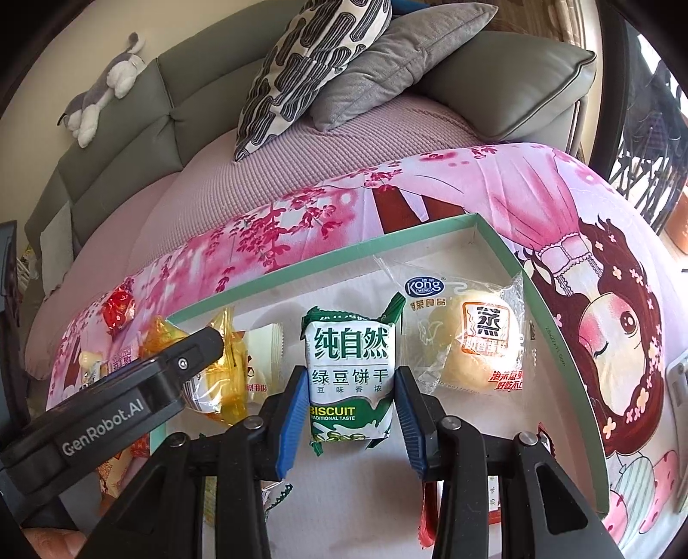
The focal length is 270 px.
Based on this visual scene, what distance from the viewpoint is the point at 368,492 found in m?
0.126

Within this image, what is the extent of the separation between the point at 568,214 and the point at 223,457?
1.017ft

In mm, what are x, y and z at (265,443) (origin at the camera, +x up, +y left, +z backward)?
(-46, 27, -74)

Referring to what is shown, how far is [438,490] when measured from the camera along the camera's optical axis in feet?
0.328

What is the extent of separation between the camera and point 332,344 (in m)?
0.116

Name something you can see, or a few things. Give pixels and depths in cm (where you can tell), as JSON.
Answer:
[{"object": "clear-wrapped steamed cake", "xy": [473, 339]}, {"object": "green-and-white mung bean biscuit pack", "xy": [351, 366], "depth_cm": 11.5}]

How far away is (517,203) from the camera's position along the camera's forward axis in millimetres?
207

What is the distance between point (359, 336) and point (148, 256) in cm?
45.8

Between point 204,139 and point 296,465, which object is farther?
point 204,139

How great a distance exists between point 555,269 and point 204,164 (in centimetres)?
66.1

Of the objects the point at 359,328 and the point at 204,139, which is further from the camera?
the point at 204,139

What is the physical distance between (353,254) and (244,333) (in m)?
0.099

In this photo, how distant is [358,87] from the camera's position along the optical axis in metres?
0.315

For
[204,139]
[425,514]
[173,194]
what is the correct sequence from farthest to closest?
[204,139] → [173,194] → [425,514]

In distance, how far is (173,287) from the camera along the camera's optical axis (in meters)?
0.276

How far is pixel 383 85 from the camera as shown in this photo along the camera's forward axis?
318 millimetres

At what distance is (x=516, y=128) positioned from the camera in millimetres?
259

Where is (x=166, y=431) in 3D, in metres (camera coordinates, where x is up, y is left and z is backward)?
(-0.108, 0.155, -0.166)
